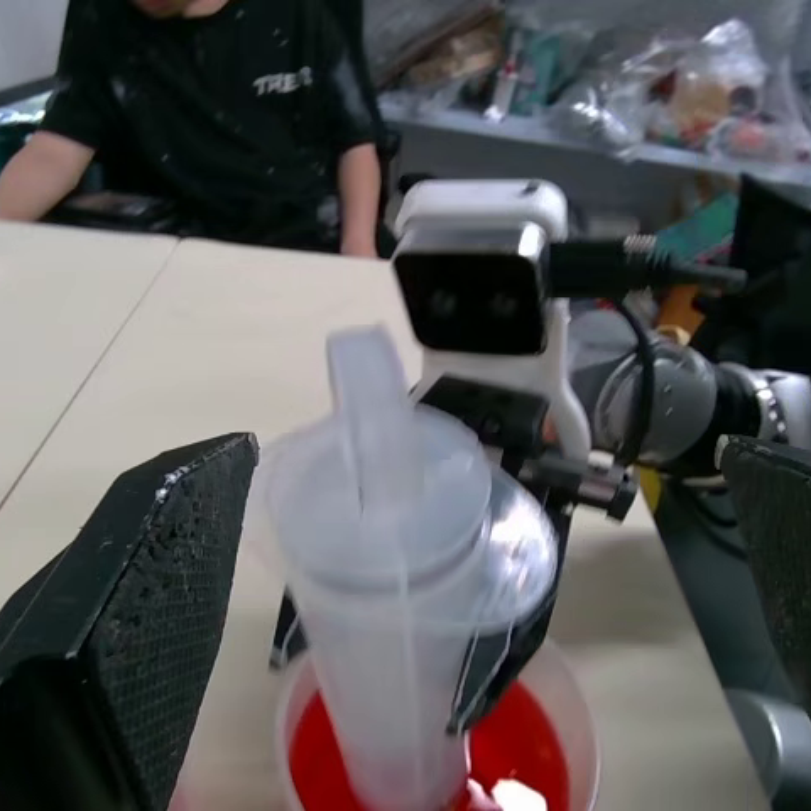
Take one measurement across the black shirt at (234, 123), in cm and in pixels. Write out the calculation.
True span ≈ 49.6 cm
Opposite edges: (44, 123), (374, 123)
Apparent span = 374 - 44 = 330 px
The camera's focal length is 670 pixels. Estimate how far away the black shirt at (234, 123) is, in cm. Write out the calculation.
Depth = focal length × true span / apparent span = 670 × 49.6 / 330 = 100.7 cm
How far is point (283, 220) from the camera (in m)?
1.035
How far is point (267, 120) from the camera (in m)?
1.022
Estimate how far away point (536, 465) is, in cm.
20.5
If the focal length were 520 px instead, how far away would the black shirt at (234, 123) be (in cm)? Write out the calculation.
Depth = focal length × true span / apparent span = 520 × 49.6 / 330 = 78.2 cm
